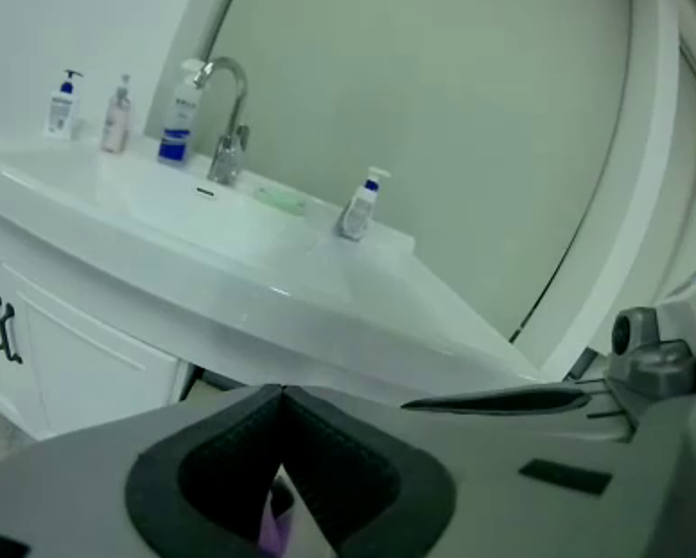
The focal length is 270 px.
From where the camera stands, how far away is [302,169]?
30.94 inches

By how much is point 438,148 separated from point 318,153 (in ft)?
1.274

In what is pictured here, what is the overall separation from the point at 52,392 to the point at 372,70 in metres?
1.089

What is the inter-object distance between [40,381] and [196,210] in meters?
0.435

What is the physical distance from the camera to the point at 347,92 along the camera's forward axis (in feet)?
2.351

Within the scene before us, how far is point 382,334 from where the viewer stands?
219 mm

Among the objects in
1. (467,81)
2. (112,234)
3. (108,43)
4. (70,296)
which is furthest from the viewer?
(467,81)

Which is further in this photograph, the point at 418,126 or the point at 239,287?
the point at 418,126

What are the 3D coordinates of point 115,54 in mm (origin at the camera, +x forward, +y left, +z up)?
(407, 590, 613)

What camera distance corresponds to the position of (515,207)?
94.9 cm

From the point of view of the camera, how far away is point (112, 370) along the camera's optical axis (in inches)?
9.83

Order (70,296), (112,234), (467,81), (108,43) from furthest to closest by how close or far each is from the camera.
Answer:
(467,81) → (108,43) → (70,296) → (112,234)

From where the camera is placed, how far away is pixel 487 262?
1.020 meters

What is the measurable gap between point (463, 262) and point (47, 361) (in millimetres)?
1157

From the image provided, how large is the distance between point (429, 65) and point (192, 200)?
0.814 meters

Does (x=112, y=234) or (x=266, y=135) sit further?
(x=266, y=135)

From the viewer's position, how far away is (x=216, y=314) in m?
0.193

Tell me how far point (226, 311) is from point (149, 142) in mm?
632

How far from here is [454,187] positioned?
2.900ft

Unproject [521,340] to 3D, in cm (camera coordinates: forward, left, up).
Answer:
(119.5, -79.4, -28.1)

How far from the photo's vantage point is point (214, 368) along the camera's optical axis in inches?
10.23

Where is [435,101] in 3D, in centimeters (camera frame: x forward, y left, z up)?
(76.5, -29.9, 54.5)
